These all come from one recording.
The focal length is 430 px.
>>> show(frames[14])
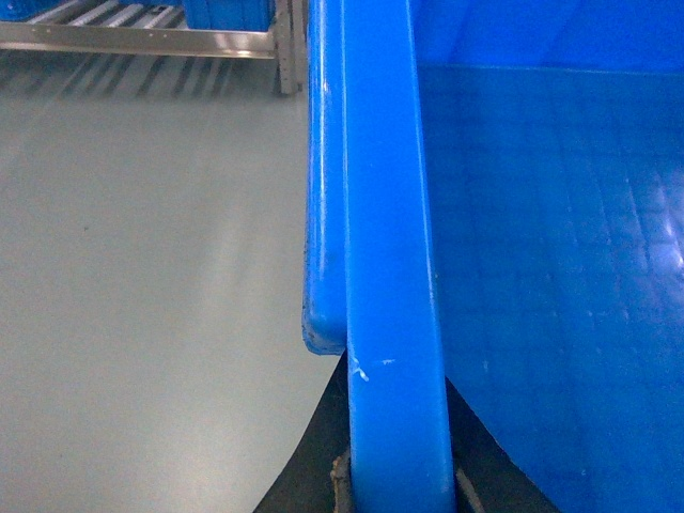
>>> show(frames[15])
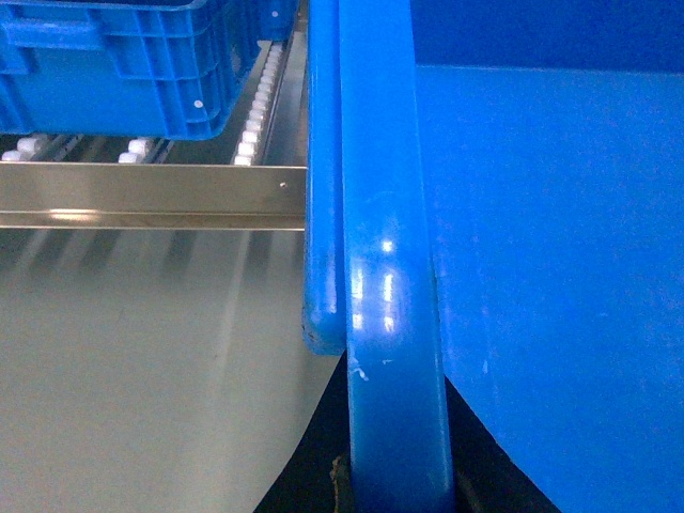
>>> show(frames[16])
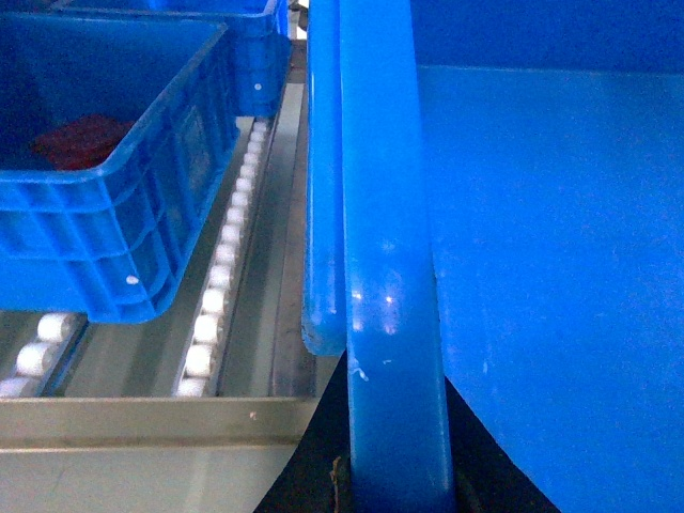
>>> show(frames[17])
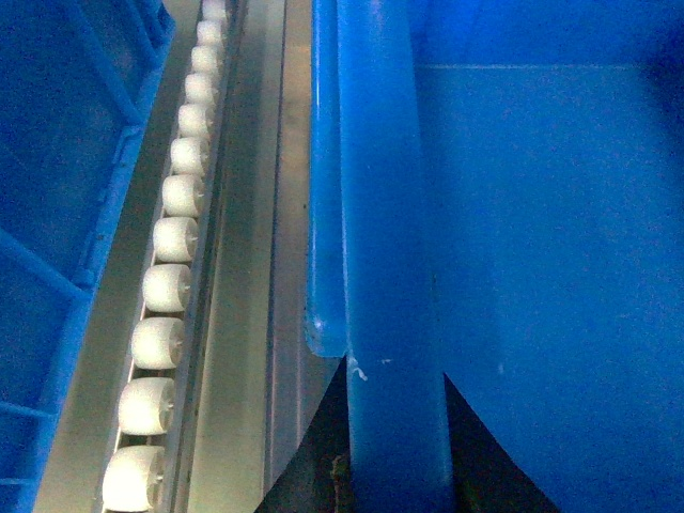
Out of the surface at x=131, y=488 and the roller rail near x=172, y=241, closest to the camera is the surface at x=131, y=488.
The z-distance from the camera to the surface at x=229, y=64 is 406 mm.
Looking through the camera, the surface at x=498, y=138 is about 275 mm away.
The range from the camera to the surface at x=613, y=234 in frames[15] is 250 mm.
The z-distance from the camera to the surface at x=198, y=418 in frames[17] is 272 mm.
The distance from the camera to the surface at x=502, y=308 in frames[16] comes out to 239 mm.
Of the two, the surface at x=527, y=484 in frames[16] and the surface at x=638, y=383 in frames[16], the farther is the surface at x=638, y=383 in frames[16].
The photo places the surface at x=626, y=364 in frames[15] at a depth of 227 mm.
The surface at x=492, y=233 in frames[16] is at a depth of 253 mm.
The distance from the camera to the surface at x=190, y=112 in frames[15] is 566 mm.
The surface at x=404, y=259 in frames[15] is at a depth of 73 mm.
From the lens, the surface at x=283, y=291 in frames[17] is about 261 mm away.
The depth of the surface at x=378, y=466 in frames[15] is 61 mm.
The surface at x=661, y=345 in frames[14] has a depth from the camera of 254 mm.
